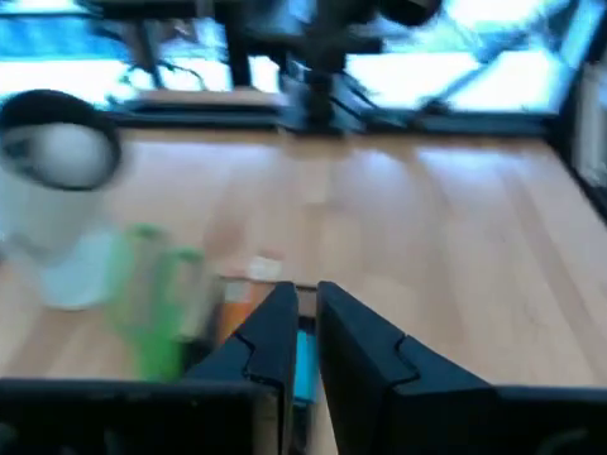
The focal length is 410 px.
Prompt: When you look at this picture and think about how far things are from the camera, which would you say is nearer, the spot at (9, 197) or the spot at (176, 114)? Tell me briefly.
Response: Should be the spot at (9, 197).

Prompt: Next, the distance between the spot at (589, 365) and the spot at (99, 221). In cm, please. Tell me briefly.
Response: Somewhere around 44.0 cm.

Prompt: Estimate depth: the spot at (99, 221). In cm, please. Tell me briefly.
Response: Its depth is about 36.1 cm.

Prompt: What is the range offset of the spot at (211, 161) behind the spot at (589, 365) in cm? Tell me briefly.
Response: Roughly 24.9 cm.

